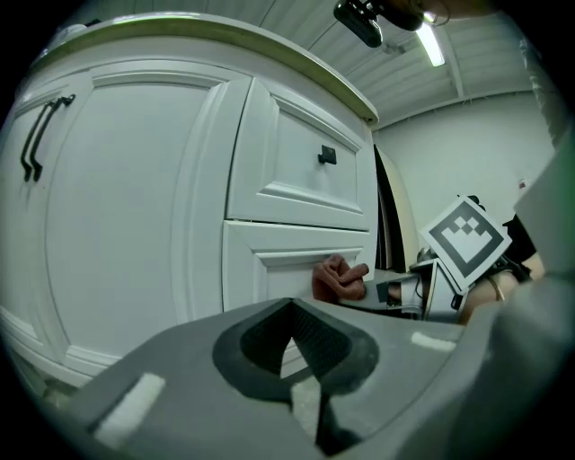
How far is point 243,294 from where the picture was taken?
13.9 centimetres

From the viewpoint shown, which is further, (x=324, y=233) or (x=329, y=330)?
(x=324, y=233)

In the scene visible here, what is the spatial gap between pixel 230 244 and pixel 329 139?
9.78 inches

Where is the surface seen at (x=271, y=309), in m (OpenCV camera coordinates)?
(-0.012, 0.057, 0.089)

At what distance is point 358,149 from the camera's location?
0.869 ft

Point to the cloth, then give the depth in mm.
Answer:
(340, 279), 145 mm

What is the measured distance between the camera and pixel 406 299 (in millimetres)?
95

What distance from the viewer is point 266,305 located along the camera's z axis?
0.311 feet

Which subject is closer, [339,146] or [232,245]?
[232,245]

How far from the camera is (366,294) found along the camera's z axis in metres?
0.13

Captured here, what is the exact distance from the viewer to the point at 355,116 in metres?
0.28

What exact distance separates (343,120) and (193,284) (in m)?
0.40

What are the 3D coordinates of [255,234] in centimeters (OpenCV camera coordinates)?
(-3.6, 0.6, 14.6)

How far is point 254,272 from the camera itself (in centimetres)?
14.6

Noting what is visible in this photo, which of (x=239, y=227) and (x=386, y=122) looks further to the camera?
(x=386, y=122)

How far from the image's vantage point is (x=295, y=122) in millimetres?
183

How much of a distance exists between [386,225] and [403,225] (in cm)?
23.1

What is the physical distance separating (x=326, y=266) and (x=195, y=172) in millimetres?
178
